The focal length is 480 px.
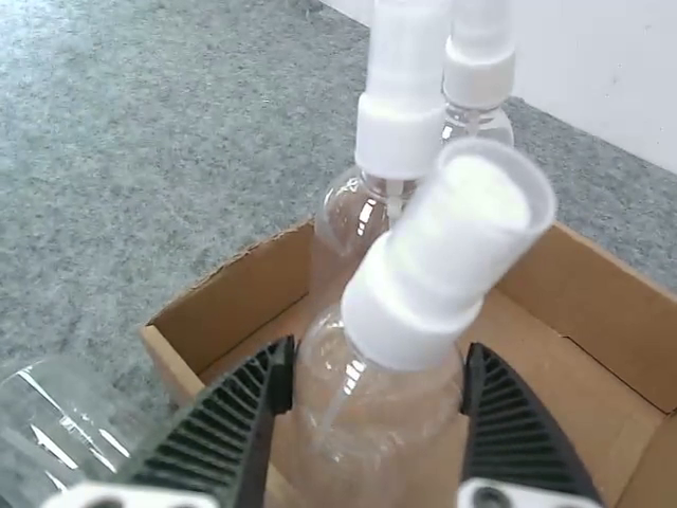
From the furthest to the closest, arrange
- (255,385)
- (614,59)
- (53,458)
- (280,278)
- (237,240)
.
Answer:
(614,59), (237,240), (280,278), (53,458), (255,385)

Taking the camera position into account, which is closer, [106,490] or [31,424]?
[106,490]

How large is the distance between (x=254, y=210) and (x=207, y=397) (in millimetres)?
222

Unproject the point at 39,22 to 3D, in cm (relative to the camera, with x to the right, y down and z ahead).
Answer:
(-26.8, -20.2, 41.2)

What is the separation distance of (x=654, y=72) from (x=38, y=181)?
42.6 cm

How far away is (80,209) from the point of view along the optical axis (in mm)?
282

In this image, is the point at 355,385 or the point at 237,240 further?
the point at 237,240

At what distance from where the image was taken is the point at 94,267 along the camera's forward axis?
0.258m

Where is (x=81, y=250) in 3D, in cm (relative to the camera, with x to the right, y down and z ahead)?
(-14.6, -0.3, 26.3)

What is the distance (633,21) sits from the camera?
335mm

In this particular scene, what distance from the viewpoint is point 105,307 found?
24.5cm

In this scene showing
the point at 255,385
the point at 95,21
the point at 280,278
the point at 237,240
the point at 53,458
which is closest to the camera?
the point at 255,385

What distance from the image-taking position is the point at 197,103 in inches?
14.76

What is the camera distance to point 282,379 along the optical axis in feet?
0.388

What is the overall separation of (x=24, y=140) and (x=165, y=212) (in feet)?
0.380

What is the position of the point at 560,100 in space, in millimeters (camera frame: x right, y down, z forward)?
(177, -129, 400)

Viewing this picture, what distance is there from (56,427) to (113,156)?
0.187 m

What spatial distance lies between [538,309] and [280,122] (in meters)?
0.235

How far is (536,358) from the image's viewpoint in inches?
10.20

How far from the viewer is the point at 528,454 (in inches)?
3.40

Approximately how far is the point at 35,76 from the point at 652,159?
0.487 metres

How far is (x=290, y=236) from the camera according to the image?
0.773 feet

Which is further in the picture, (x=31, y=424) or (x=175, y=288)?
(x=175, y=288)
